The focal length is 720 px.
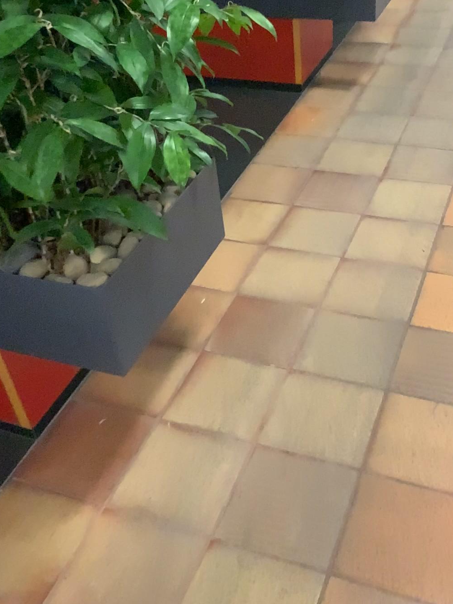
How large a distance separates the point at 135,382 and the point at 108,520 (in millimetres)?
400

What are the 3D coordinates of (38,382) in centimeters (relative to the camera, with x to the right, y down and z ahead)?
(-44, 18, 170)

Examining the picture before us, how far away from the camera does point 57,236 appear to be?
51.2 inches

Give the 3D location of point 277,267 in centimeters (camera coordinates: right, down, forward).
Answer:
(15, -11, 216)

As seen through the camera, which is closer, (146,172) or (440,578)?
(146,172)

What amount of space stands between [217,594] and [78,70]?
98 cm

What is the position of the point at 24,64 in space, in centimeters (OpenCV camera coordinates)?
(-33, -38, 117)

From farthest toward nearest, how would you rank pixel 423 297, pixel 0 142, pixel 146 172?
pixel 423 297
pixel 0 142
pixel 146 172

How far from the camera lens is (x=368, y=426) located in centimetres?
166

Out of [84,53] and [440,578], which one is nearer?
[84,53]

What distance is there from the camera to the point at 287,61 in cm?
310

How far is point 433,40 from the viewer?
3.45 metres

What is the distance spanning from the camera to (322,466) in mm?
1588

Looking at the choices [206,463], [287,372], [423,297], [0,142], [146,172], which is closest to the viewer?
[146,172]

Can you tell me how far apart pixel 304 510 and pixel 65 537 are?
0.50 meters

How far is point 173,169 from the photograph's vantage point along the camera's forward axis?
103 cm

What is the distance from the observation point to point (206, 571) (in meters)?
1.43

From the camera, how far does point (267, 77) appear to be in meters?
3.14

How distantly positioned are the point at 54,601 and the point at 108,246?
688mm

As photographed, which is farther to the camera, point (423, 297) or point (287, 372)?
point (423, 297)

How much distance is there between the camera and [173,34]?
112 centimetres

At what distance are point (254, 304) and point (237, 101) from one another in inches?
53.3

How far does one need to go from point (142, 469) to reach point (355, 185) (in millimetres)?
1313
